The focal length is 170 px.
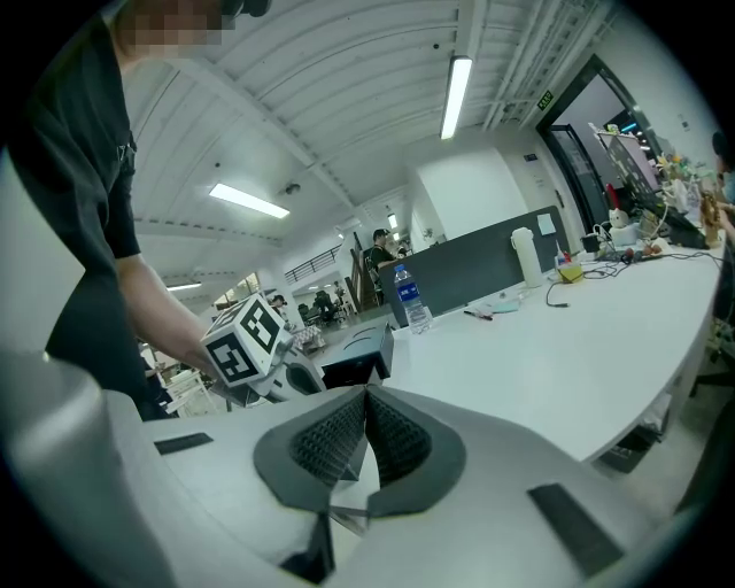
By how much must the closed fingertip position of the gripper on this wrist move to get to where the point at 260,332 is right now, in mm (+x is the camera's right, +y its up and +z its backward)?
(-114, 12, -68)

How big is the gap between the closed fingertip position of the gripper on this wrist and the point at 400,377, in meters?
0.275

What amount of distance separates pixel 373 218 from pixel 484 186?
2.672 metres

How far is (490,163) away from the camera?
1941 mm

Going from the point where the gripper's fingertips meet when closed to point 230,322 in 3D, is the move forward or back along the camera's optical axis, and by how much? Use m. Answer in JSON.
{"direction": "forward", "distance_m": 0.040}

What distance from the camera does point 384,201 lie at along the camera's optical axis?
12.019 ft

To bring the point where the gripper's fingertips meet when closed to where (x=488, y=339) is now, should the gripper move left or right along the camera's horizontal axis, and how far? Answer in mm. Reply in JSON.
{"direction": "right", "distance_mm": 273}

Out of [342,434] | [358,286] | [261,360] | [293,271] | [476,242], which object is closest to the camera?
[342,434]

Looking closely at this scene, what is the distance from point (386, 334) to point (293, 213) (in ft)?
10.931

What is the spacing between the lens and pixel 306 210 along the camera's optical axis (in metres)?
3.060

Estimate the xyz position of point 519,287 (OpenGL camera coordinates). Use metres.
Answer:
(0.543, 0.030, -0.506)

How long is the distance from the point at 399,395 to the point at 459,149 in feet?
10.920

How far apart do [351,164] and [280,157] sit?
107.6 cm

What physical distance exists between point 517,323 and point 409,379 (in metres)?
0.285

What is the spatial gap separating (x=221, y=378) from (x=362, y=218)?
4064 millimetres

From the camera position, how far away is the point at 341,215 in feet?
11.236

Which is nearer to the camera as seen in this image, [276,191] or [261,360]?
[261,360]

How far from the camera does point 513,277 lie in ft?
1.741

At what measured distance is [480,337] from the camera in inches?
14.12

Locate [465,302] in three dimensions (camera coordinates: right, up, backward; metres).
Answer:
(0.355, -0.024, -0.583)

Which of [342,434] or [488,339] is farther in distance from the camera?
[488,339]

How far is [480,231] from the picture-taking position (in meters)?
0.533

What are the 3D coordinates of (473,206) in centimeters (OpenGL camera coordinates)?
(153.6, 130.9, -213.4)

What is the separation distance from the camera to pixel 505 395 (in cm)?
17.8

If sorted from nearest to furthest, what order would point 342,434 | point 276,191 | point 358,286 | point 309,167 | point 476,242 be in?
point 342,434
point 476,242
point 309,167
point 276,191
point 358,286

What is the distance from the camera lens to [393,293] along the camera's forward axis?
2.064 ft

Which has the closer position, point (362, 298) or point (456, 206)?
point (456, 206)
